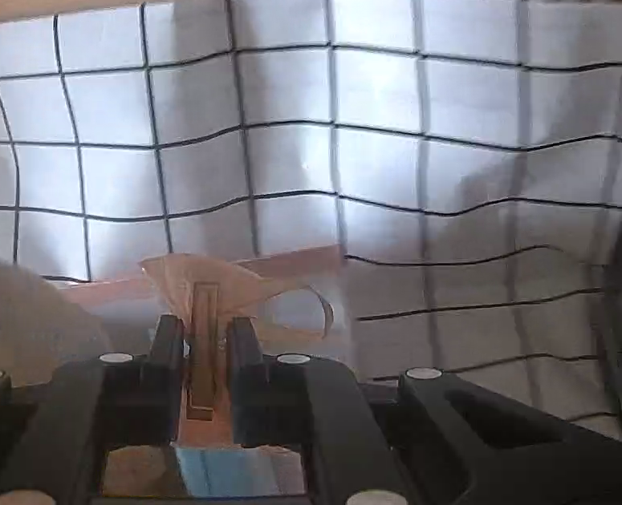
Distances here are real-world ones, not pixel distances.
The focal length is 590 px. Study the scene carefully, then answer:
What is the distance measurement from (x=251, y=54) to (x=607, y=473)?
9.69 inches

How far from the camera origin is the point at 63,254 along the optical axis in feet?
1.024

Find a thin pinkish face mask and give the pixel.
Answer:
(234, 283)

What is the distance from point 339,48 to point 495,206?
0.102m

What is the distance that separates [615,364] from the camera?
264 millimetres

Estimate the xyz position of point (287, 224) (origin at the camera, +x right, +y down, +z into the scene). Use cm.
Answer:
(-1.2, -1.4, 31.5)

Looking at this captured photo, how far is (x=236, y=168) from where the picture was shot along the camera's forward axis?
297 mm

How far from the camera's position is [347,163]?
0.954 ft

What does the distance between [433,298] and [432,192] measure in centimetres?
6.4

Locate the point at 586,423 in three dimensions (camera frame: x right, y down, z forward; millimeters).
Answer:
(132, 81, 257)

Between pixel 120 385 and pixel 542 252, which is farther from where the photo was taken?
pixel 542 252

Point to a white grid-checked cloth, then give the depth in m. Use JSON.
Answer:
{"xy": [355, 131], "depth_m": 0.280}

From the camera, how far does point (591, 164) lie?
245mm

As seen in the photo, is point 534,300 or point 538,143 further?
point 534,300

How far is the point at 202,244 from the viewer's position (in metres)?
0.304

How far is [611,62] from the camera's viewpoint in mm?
205

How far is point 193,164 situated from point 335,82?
0.078 m

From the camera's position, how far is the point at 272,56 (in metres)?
0.271
